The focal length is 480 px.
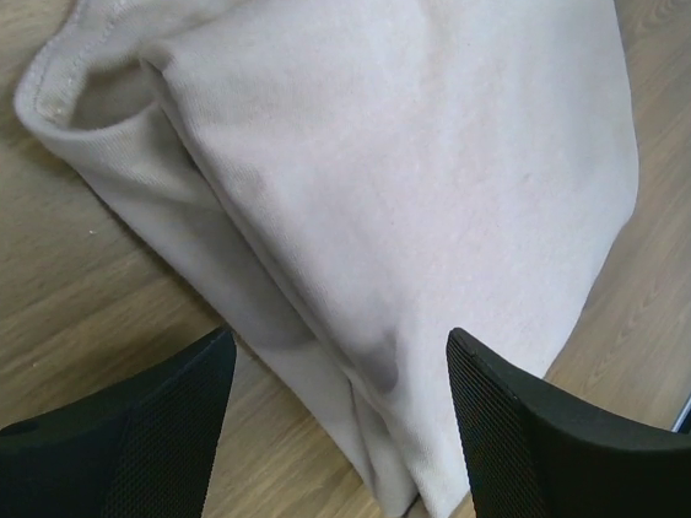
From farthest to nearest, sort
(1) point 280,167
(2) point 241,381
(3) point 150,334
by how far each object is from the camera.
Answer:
(2) point 241,381, (3) point 150,334, (1) point 280,167

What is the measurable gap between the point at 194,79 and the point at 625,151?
9.28 inches

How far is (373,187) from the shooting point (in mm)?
157

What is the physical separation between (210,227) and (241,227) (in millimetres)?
15

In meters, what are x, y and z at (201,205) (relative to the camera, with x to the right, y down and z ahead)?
(-0.040, -0.015, 0.137)

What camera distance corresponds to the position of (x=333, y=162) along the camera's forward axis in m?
0.14

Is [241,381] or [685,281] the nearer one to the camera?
[241,381]

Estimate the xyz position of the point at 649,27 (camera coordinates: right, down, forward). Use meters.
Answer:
(0.217, -0.165, 0.340)

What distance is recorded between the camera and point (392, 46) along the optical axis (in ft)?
0.51

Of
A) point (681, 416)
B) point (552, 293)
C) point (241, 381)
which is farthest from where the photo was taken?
point (681, 416)

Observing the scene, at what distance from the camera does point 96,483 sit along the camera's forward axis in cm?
7.2

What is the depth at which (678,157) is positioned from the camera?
404mm

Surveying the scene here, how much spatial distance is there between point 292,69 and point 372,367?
9.2 centimetres

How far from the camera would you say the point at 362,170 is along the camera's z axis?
15.3cm

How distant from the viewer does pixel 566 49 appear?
0.717 ft

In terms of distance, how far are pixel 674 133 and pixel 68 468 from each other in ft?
1.55

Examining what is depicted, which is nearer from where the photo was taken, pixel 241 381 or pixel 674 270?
pixel 241 381

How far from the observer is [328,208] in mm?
144

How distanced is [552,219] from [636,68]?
193 millimetres

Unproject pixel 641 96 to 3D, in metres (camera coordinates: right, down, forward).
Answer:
(0.215, -0.119, 0.346)

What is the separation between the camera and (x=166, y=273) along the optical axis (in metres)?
0.15

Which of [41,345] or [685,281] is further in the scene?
[685,281]

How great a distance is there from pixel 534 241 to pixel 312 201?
0.12m
